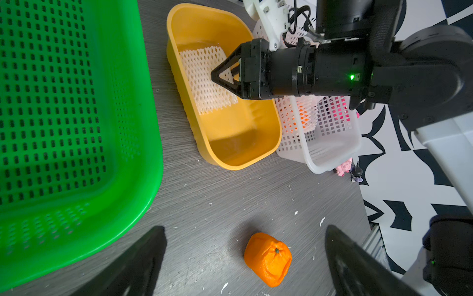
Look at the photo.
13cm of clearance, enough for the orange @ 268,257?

Yes

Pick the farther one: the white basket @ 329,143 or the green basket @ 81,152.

The white basket

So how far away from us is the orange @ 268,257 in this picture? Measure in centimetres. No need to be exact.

26cm

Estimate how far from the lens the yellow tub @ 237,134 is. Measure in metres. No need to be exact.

0.33m

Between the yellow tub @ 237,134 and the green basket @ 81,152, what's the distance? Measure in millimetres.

228mm

